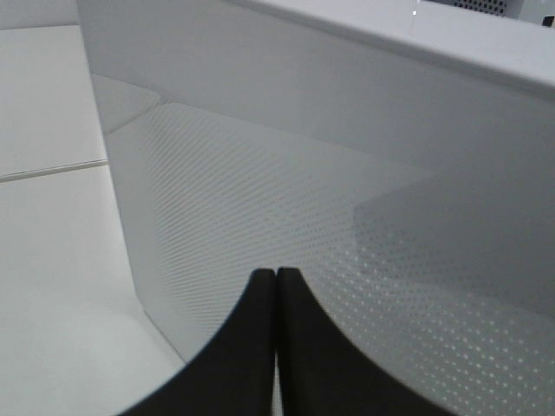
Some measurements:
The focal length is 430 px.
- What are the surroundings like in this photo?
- It is a close-up view of plain white and grey panels, one with a dotted texture, and the wider room can't be made out.
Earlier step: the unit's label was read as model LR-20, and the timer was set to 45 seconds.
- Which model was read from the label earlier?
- Model LR-20
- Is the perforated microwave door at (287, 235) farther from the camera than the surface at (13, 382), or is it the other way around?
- The surface at (13, 382)
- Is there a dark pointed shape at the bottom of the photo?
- Yes, a dark pointed shape rises from the bottom edge.
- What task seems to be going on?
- The gripper seems to be moving near a pale panel, perhaps to open or close it, but the exact task isn't clear.
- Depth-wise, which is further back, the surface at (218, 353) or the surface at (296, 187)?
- The surface at (296, 187)
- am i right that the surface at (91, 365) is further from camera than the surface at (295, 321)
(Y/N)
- Y
